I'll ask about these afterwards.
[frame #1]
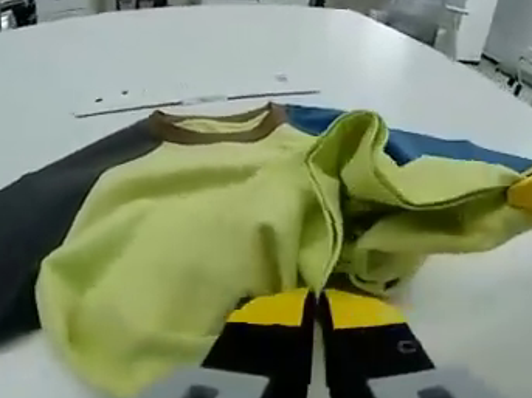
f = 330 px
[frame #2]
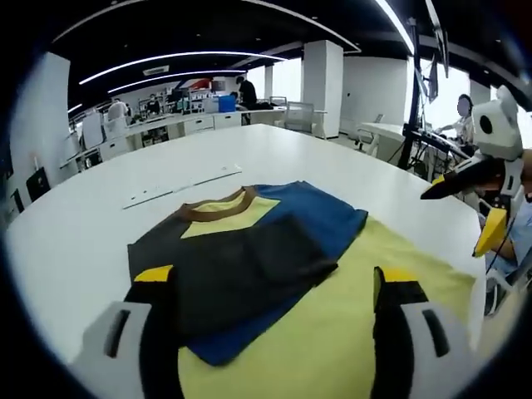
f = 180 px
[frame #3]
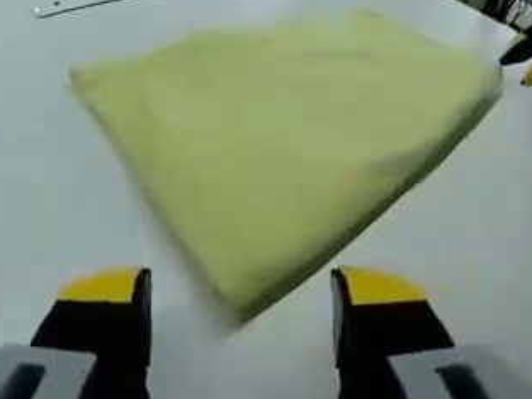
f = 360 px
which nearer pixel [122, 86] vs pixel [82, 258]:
pixel [82, 258]
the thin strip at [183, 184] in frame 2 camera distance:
35.0cm
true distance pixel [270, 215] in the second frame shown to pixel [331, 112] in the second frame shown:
456.1cm
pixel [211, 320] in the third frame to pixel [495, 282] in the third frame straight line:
15.1cm
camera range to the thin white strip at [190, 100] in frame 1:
35.4cm
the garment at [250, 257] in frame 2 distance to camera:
19.0cm
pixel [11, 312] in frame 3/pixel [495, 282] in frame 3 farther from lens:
pixel [495, 282] in frame 3
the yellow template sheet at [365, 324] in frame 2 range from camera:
11.6cm
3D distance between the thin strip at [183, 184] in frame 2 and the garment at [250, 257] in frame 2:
25.4cm
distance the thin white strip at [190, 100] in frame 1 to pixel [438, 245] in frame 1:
30.3cm
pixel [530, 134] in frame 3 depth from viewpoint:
27.5cm
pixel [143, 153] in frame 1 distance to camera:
26.9cm
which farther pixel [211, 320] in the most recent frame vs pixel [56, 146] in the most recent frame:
pixel [56, 146] in the most recent frame
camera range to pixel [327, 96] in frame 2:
367.1cm
